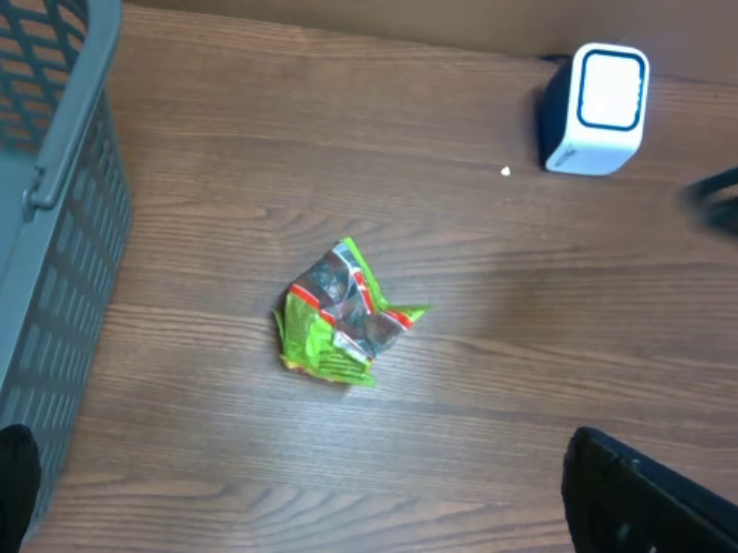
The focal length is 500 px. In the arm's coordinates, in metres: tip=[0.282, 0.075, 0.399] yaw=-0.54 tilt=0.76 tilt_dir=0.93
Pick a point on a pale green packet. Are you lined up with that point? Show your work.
Pale green packet: pixel (342, 323)
Going straight down, the gripper lands at: (249, 437)
Gap right in the picture ≈ 0.084 m
Gap up in the picture ≈ 0.106 m
Picture right, in the arm's axes = (cos(yaw), sin(yaw)) = (cos(-0.54), sin(-0.54)) = (0.858, -0.514)
Picture up, in the arm's axes = (-sin(yaw), cos(yaw)) = (0.514, 0.858)
Move = gap right × picture right + gap up × picture up = 0.084 × (0.858, -0.514) + 0.106 × (0.514, 0.858) = (0.127, 0.048) m
New position = tip + move = (0.282, 0.075) + (0.127, 0.048) = (0.409, 0.123) m
Distance to move = √(0.127² + 0.048²) = 0.136 m
Lined up (within 0.02 m)? 0.136 ≥ 0.02, so no
